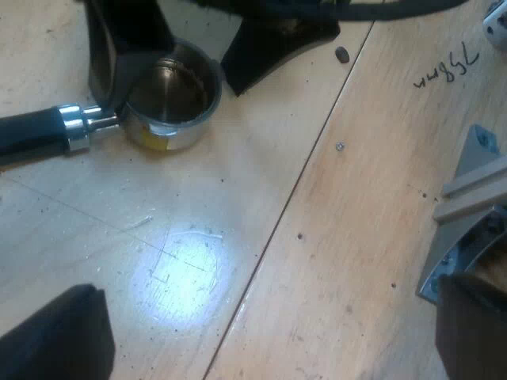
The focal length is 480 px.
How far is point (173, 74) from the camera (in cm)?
29.9
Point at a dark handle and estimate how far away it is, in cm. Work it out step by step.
Location: (34, 134)
Edge pixels: (27, 114), (35, 157)
Span in pixels = sqrt((35 - 27)^2 + (157 - 114)^2) = 44 px
Actual span: about 2.4 cm
Depth = focal length * actual span / span in pixels = 480 * 2.4 / 44 = 26.2 cm
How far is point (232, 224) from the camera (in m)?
0.301
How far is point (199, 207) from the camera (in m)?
0.299
